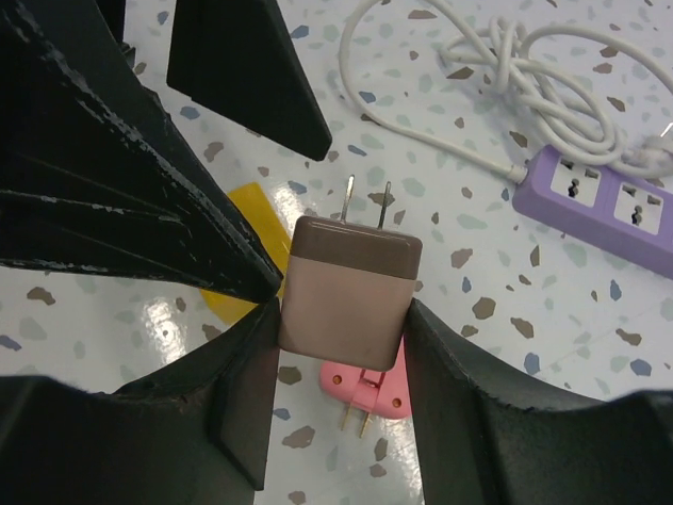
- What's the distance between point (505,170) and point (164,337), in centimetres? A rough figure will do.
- Somewhere around 28 cm.
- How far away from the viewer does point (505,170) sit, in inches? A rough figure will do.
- About 13 in.
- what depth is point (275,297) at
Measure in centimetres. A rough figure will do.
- The depth is 14 cm.
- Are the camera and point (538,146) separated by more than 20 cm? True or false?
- true
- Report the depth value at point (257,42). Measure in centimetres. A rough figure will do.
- Approximately 16 cm.
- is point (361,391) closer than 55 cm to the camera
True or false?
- true
